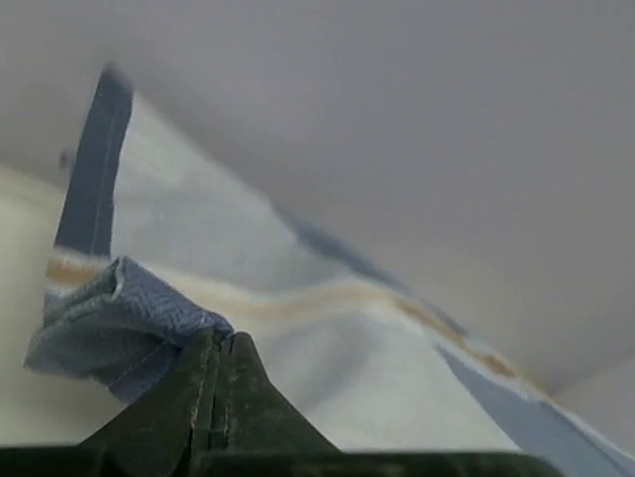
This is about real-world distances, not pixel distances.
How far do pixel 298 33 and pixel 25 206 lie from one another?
12.14 inches

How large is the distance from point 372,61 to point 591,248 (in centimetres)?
36.6

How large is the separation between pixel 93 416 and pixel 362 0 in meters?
0.387

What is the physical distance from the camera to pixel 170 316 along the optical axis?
15.0cm

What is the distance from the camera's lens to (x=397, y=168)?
593 mm

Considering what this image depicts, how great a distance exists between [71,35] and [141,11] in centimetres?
5.9

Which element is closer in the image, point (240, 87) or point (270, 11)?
point (270, 11)

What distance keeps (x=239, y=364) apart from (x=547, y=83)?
1.611ft

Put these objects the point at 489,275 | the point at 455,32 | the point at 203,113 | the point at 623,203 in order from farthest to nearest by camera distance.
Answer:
the point at 489,275
the point at 623,203
the point at 203,113
the point at 455,32

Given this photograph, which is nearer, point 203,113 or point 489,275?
point 203,113

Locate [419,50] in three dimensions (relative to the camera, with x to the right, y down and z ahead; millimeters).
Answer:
(78, -146, 500)

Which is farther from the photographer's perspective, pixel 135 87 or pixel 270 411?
pixel 135 87

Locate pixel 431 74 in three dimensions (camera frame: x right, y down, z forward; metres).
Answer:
(0.091, -0.132, 0.517)

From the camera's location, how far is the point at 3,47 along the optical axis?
17.94 inches

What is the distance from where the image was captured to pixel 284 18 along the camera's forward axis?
46.6 cm

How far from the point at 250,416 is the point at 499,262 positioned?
0.662m

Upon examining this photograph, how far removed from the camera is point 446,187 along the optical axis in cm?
61.8

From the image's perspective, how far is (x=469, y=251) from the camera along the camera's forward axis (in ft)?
2.284

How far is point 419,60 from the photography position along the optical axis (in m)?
0.506

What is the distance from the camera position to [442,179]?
2.001 feet

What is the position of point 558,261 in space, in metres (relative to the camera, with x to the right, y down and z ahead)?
(0.271, 0.027, 0.725)

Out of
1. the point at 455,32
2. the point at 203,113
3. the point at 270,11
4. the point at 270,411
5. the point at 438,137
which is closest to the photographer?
the point at 270,411

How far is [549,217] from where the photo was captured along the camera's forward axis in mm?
664
